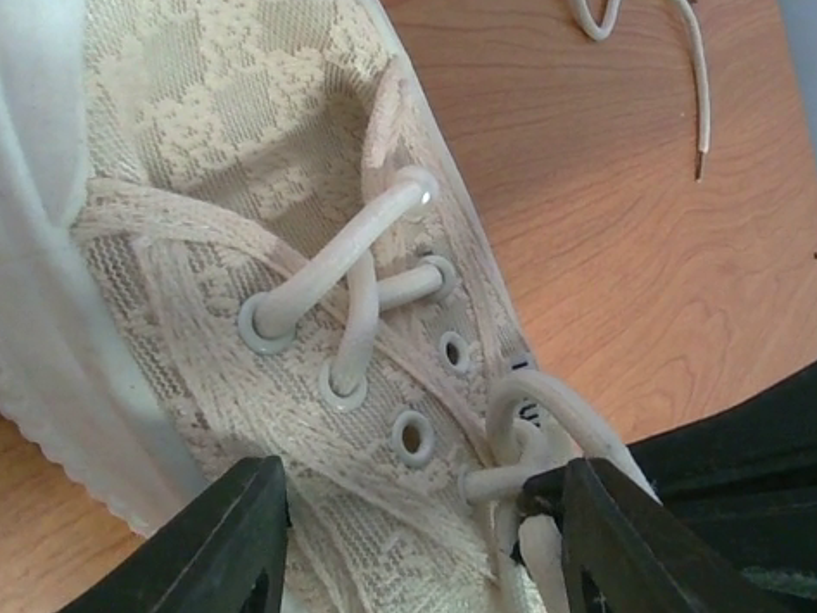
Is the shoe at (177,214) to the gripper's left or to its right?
Left
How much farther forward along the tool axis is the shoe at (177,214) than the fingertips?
11mm
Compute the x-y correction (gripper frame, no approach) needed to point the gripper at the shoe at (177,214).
Left 33mm; up 39mm
